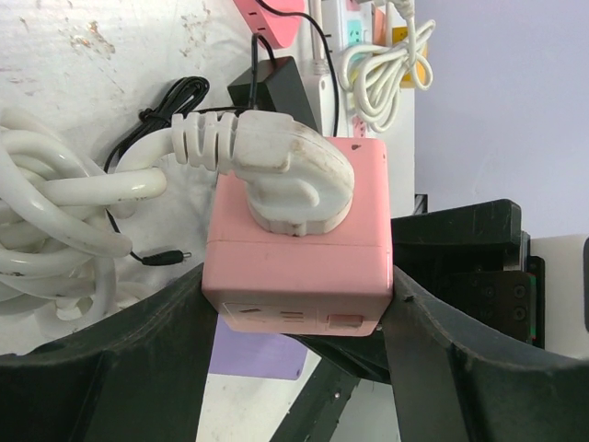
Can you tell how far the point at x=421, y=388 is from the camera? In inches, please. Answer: Depth: 3.5 in.
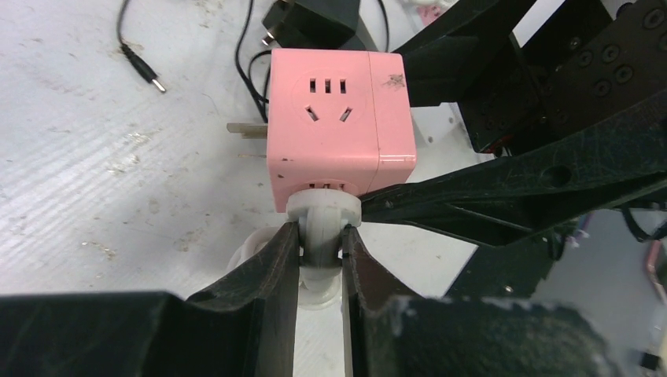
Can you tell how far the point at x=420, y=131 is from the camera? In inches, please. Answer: Depth: 12.9 in.
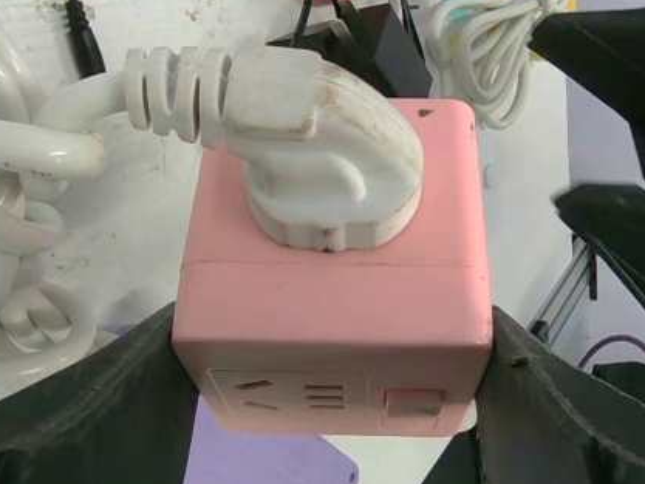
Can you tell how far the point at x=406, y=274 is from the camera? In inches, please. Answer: Depth: 4.8 in.
